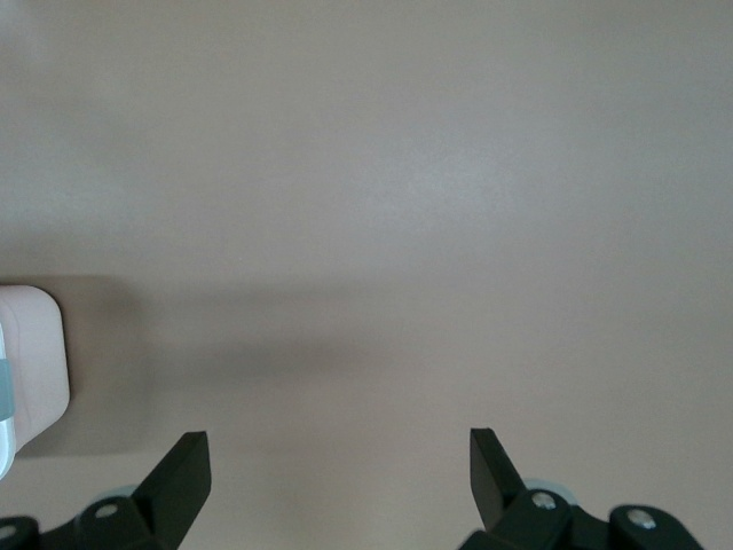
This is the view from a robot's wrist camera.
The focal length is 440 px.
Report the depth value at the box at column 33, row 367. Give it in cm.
Approximately 52.4 centimeters
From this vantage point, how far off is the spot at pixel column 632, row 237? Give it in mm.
Approximately 578 millimeters
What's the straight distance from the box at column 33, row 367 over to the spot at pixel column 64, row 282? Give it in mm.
Approximately 124 millimeters
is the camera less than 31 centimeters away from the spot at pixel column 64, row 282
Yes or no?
No
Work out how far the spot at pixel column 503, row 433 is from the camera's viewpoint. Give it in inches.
Approximately 24.1 inches
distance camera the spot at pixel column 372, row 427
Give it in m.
Approximately 0.614 meters
